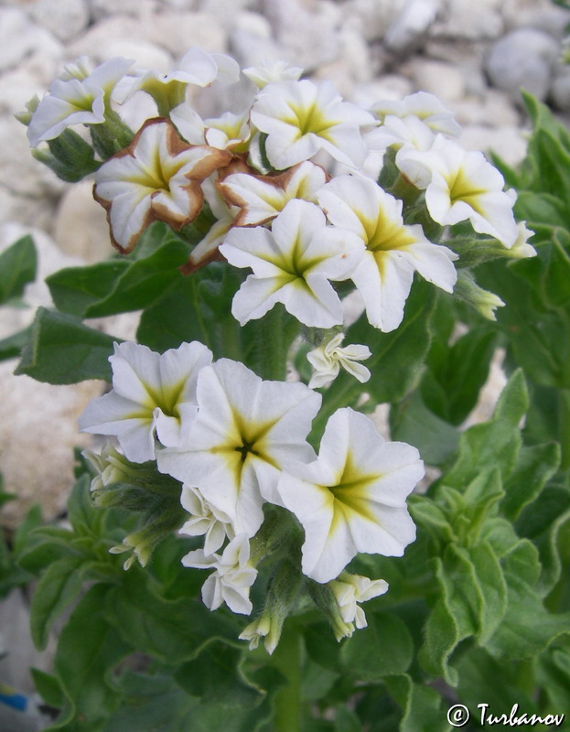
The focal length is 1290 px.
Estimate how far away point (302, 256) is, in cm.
9.2
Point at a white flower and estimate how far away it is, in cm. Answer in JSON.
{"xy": [242, 439], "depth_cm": 9.2}
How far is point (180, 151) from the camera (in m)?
0.097
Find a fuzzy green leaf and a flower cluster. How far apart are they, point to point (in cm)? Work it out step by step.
Fuzzy green leaf: at (69, 344), depth ~ 11.0 cm
Flower cluster: at (293, 254), depth ~ 9.3 cm
Gap in the image plane ~ 2.0 cm
Depth gap = 11.0 - 9.3 = 1.7 cm
Total distance = sqrt(gap in the image plane**2 + depth gap**2) = sqrt(2.0**2 + 1.7**2) = 2.6 cm
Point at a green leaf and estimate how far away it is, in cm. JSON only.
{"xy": [119, 282], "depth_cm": 10.7}
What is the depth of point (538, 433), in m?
0.142
